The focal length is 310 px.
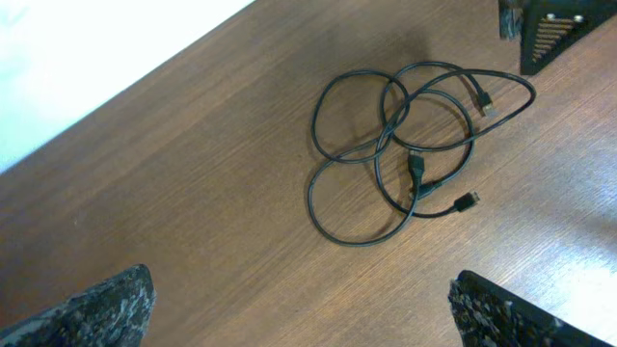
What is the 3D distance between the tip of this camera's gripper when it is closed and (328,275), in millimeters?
321

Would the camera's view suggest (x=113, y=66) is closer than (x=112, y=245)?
No

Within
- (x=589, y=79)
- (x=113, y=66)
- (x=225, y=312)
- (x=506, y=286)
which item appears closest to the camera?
(x=506, y=286)

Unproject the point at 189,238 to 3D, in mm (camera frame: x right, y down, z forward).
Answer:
(-171, 91, 445)

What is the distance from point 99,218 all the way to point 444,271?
0.50 m

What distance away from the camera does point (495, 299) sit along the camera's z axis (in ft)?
0.25

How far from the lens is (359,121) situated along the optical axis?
0.47m

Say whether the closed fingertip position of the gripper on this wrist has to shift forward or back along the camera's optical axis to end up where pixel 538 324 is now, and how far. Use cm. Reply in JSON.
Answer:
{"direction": "back", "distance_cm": 3.2}

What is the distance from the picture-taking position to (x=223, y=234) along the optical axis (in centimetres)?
44.0

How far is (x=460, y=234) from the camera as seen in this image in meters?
0.39

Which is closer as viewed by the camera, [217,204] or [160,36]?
[217,204]

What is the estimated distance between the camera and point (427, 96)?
46.3 cm

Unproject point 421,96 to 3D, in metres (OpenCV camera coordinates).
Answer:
(0.167, -0.116, 0.464)

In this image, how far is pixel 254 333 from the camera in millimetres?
391

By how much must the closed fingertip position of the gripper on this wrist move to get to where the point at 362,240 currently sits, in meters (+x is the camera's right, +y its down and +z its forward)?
(0.070, 0.052, 0.314)

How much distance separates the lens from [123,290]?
0.08 metres

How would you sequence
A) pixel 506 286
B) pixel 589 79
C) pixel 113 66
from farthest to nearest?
pixel 113 66
pixel 589 79
pixel 506 286

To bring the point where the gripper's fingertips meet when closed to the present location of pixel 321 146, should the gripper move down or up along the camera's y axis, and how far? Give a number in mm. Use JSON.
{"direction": "up", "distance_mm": 74}

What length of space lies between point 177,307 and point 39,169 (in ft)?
1.17

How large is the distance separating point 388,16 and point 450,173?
0.942 ft

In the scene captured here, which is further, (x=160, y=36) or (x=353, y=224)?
(x=160, y=36)

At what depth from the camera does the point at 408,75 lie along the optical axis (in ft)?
1.57

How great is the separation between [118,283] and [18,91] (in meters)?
0.56

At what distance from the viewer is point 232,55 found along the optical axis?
1.784 ft

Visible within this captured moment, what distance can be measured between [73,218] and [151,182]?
0.445ft

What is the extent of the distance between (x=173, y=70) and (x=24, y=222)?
34.1cm

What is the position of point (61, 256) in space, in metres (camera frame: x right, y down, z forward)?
(-0.373, 0.124, 0.466)
